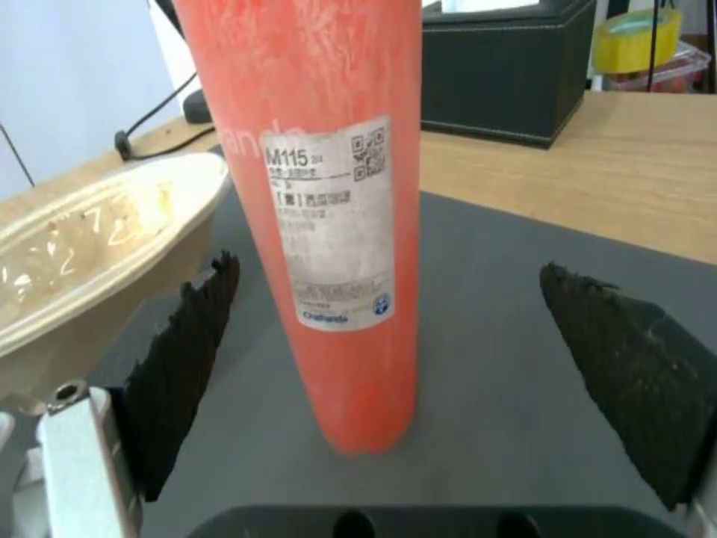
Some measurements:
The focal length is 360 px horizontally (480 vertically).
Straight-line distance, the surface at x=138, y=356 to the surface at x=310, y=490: 12.4 centimeters.
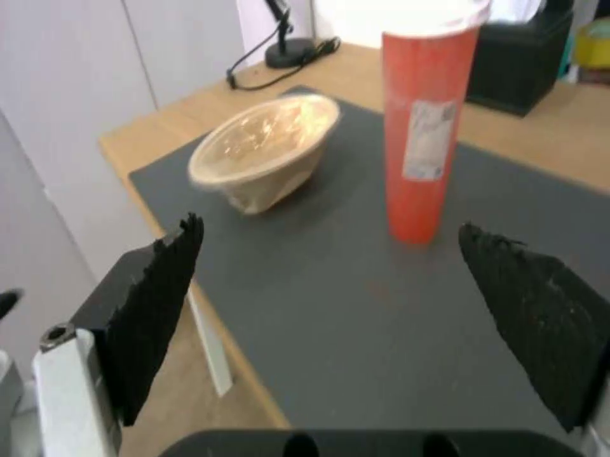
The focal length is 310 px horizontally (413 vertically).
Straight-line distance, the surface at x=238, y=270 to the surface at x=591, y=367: 33.0 centimeters.
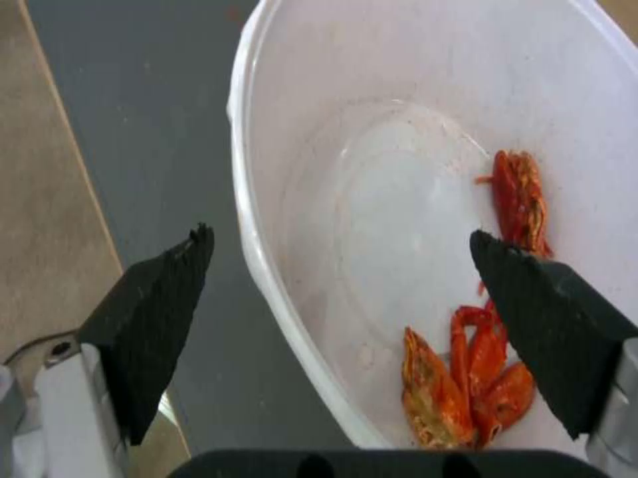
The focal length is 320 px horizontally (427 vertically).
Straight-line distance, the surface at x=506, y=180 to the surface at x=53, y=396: 24.9 centimeters.
